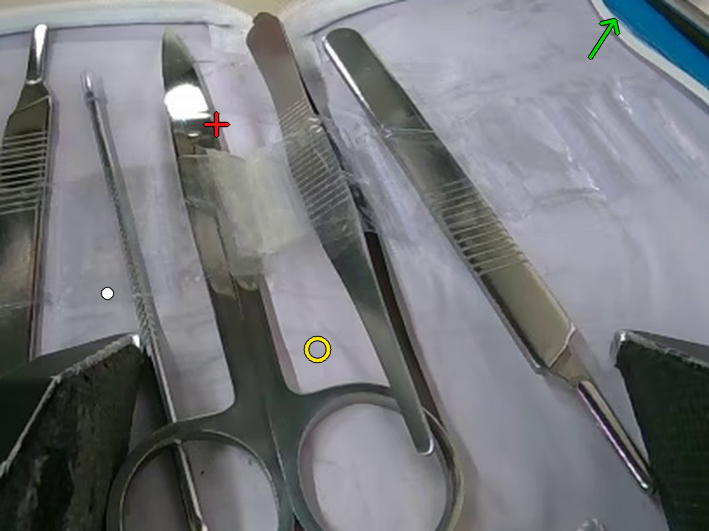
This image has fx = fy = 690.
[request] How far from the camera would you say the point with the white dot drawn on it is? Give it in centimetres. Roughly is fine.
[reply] 11 cm
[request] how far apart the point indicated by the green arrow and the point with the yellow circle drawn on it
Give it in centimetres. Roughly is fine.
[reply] 13 cm
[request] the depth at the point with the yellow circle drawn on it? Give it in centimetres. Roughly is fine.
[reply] 11 cm
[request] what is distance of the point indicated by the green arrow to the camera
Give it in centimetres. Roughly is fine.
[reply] 19 cm
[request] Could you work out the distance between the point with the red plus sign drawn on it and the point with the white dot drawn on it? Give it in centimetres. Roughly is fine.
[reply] 5 cm
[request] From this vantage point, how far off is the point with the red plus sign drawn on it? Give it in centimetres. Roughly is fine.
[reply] 15 cm
